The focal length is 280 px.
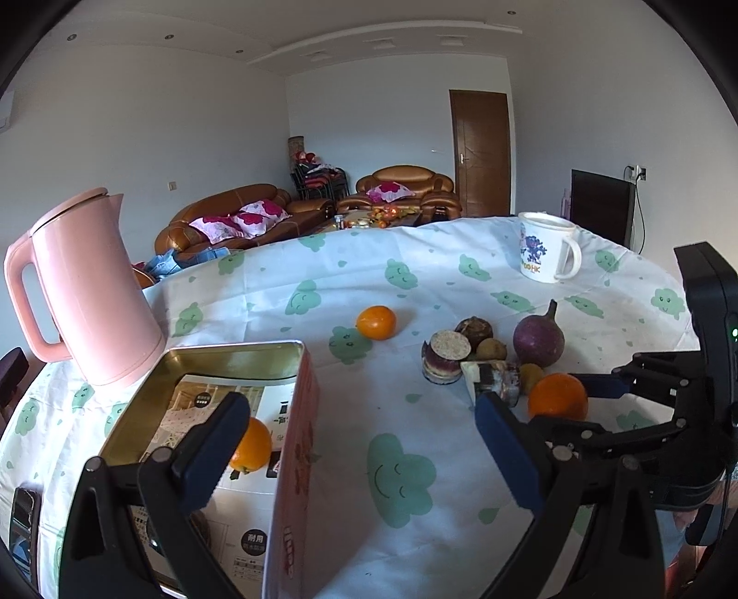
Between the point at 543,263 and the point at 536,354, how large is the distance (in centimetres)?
22.6

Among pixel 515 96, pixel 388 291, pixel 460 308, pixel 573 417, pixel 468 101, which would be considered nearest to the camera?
pixel 573 417

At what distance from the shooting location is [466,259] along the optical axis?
43.3cm

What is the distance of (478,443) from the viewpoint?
0.172 meters

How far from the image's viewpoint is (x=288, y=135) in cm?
385.9

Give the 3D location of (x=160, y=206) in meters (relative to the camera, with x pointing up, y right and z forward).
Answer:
(1.038, -1.918, 2.045)

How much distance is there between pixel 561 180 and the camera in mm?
2103

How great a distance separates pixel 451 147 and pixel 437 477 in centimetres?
441.3

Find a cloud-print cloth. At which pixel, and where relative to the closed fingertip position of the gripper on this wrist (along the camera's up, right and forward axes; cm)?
(401,475), offset (-6.9, 2.7, 2.9)

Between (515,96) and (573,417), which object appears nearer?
(573,417)

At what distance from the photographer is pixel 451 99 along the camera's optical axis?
310.3 centimetres

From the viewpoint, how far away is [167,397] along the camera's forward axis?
21.7 centimetres

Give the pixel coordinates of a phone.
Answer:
(21, 525)

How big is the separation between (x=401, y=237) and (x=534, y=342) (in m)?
0.285

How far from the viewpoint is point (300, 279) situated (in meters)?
0.398

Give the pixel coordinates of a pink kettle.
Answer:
[88, 290]

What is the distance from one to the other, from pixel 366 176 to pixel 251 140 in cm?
182.6

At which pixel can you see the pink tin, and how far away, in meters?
[295,443], 0.152 meters

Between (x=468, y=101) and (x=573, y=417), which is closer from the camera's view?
(x=573, y=417)

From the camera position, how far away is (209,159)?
8.234 feet

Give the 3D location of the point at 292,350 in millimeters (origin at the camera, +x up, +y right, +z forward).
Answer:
(-29, -56, 225)
